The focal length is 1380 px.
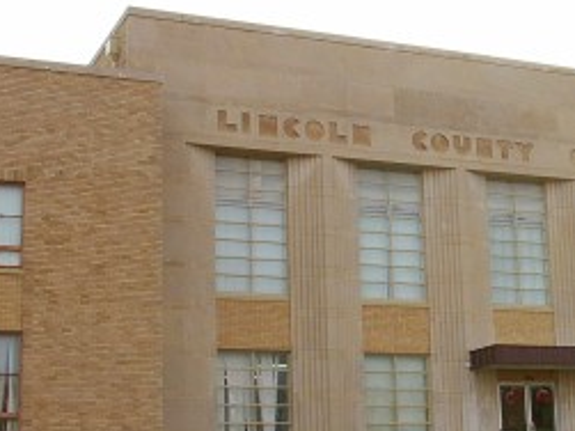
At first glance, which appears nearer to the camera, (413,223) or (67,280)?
(67,280)

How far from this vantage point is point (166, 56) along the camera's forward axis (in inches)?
1135

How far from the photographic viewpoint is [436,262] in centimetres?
3059

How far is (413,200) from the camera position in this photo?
3099 cm

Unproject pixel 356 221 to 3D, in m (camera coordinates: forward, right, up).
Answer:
(30.10, 1.50, -0.12)

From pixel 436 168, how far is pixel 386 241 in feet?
6.80

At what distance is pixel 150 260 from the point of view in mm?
26218

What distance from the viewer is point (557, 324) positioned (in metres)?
31.4

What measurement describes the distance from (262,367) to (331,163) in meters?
4.68

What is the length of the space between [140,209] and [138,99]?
7.17 feet

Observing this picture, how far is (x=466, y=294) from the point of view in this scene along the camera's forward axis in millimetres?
30585

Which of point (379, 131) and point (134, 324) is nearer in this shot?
point (134, 324)

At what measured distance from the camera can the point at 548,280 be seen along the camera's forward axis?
3169cm

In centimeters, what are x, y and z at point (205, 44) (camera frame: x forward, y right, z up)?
(2929, -171, 357)

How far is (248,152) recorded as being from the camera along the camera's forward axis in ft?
96.4

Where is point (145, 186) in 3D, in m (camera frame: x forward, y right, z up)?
(26.55, -2.67, 0.54)

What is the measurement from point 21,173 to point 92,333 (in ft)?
10.6

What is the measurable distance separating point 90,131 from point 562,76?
1212 cm

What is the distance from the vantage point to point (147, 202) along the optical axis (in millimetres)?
26493

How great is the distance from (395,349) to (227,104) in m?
6.34

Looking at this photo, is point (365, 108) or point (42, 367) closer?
point (42, 367)
